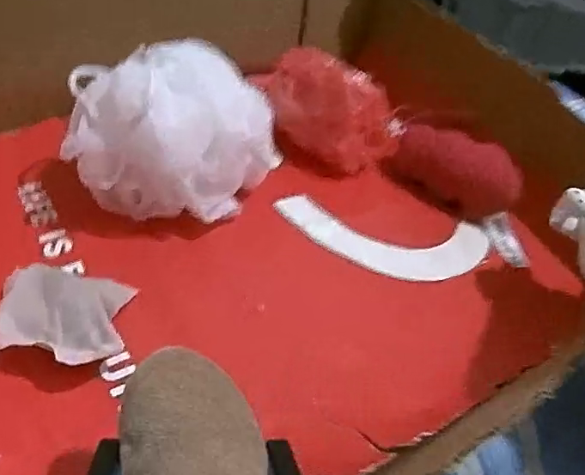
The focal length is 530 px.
Compare the point at [325, 197] with the point at [329, 381]: which one is closer to the camera?
The point at [329, 381].
From the viewpoint of this shot, is the point at [16, 108] under 60 centimeters away? Write 1 for yes and 0 for no.
1
Is the point at [135, 299] nearer the camera than the point at [24, 57] is? Write 1 for yes and 0 for no.
1
10 centimeters — is the point at [561, 416] closer than that to the camera? Write 1 for yes and 0 for no.
0
Give me the range from the camera to the point at [128, 86]. Measure in centimetres.
Approximately 19.6 centimeters.
Next, the distance between the point at [325, 197] and the point at [561, 416]. Measure in centimetres.
Approximately 15.7 centimeters.
